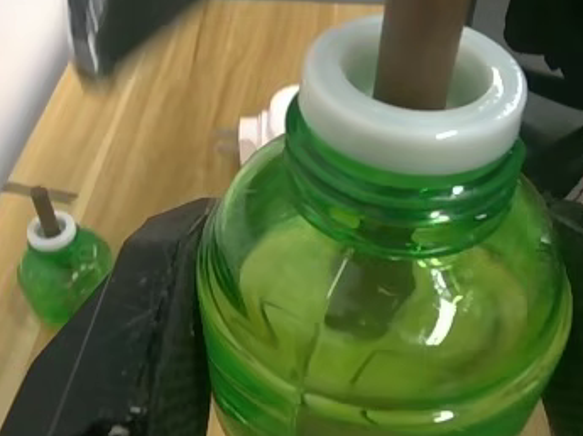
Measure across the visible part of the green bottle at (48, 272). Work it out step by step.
Actual size ≈ 4.0 cm
Edges: (26, 298), (85, 229)
Size in the image = √((85 - 26)² + (298 - 229)²) = 91 px
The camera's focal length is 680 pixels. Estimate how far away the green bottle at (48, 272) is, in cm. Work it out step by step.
Depth = focal length · actual size / size in the image = 680 · 4.0 / 91 = 29.9 cm
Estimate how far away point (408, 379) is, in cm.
6.5
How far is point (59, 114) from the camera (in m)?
0.425
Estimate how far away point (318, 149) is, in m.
0.064
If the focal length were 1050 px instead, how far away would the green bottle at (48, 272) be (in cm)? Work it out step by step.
Depth = focal length · actual size / size in the image = 1050 · 4.0 / 91 = 46.2 cm
